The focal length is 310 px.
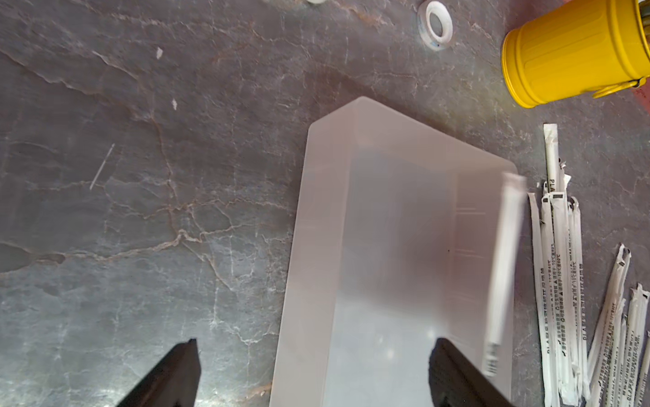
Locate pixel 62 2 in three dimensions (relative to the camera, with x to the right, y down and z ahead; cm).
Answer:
(-14.0, -10.0, 15.0)

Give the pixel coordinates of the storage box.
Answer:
(314, 243)

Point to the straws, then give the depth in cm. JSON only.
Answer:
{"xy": [559, 288], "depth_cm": 40.3}

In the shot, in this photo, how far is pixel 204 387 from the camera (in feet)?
0.608

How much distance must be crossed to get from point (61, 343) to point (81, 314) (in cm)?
1.4

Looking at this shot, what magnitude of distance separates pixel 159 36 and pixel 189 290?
14.4 cm

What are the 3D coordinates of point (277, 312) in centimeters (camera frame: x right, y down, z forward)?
(-3.3, 6.8, 21.1)

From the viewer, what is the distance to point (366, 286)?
0.798ft

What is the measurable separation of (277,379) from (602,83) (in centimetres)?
40.0

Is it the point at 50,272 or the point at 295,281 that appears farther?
the point at 295,281

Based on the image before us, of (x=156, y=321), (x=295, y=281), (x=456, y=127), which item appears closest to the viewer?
(x=156, y=321)

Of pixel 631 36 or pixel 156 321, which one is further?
pixel 631 36

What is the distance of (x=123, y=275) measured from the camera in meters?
0.164

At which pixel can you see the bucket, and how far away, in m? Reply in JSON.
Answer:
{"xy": [563, 49], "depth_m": 0.314}

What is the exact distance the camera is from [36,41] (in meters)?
0.145

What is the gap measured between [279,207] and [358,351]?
118 mm

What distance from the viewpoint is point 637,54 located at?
0.280 meters

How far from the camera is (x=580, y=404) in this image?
426mm

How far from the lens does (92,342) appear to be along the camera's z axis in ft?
0.515

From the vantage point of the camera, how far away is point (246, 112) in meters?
0.202
